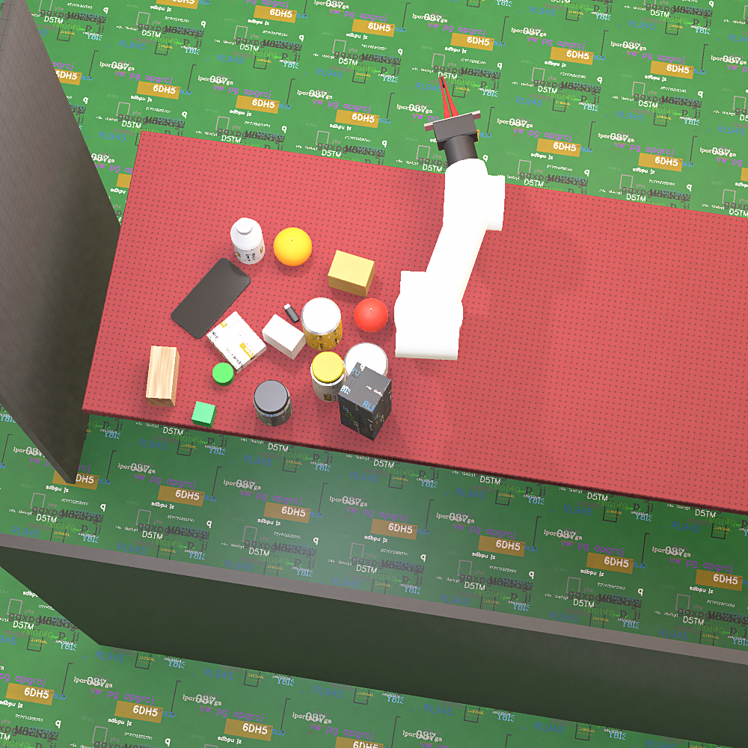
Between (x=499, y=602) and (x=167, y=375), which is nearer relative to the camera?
(x=167, y=375)

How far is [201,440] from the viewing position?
159.79 inches

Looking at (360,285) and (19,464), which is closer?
(360,285)

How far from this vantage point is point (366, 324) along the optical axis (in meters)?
3.329

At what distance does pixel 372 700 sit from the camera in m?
3.890

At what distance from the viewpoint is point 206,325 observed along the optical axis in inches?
132.95

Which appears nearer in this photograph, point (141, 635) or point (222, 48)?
point (141, 635)

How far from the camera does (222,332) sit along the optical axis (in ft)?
11.002

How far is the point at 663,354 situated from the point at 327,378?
65.5 centimetres

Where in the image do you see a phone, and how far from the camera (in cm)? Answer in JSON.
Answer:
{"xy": [210, 298], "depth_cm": 339.2}

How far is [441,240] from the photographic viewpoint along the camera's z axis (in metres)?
3.179

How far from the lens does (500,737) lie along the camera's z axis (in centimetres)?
386.4

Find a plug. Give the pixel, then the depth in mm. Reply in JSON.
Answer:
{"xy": [292, 313], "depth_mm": 3377}

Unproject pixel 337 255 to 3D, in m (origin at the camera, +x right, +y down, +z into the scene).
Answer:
(-0.069, -0.226, 3.351)

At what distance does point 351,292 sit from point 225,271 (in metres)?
0.247

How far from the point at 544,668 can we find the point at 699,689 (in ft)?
0.884

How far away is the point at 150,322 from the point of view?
3.389 m

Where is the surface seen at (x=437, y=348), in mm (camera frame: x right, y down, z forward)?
(110, -45, 3063)

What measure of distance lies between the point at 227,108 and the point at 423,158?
1.627 feet
